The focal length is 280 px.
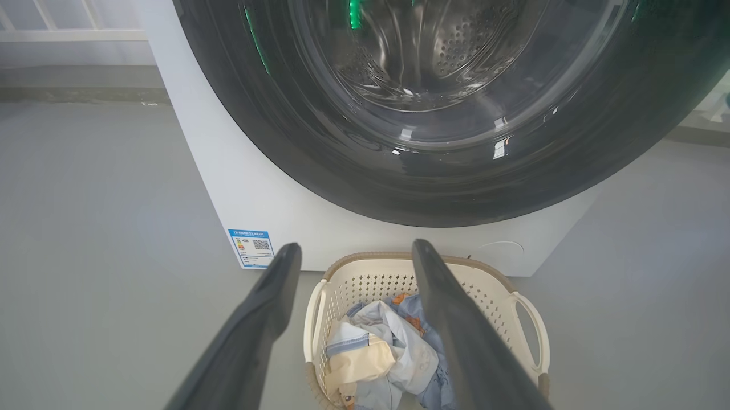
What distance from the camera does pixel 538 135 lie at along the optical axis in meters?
0.307

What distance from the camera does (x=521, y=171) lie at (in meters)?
0.324

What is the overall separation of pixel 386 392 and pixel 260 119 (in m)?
0.372

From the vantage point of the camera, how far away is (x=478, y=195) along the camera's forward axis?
0.347m

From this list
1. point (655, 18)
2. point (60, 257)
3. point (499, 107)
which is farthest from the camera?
point (60, 257)

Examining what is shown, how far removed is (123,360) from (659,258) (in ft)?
3.509

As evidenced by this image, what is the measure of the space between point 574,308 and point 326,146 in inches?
21.56

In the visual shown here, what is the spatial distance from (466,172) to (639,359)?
0.472 metres

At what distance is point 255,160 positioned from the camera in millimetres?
359

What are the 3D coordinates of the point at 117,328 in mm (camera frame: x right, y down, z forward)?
(-418, 225, 462)

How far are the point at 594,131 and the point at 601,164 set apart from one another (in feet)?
0.135

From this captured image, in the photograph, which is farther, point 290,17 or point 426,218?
point 426,218

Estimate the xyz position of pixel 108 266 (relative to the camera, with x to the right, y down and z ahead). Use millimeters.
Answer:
(-509, 140, 546)

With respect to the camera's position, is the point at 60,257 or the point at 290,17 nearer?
the point at 290,17

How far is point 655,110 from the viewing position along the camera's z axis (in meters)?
0.257

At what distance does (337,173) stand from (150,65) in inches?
41.83

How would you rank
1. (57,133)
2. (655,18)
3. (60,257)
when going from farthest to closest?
(57,133) → (60,257) → (655,18)

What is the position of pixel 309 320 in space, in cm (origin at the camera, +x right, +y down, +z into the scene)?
(-6.4, 14.8, 33.5)

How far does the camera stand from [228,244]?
59.3 centimetres

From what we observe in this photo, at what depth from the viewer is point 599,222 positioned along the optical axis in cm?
69.4

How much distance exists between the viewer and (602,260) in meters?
0.603

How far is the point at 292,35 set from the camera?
0.269 meters
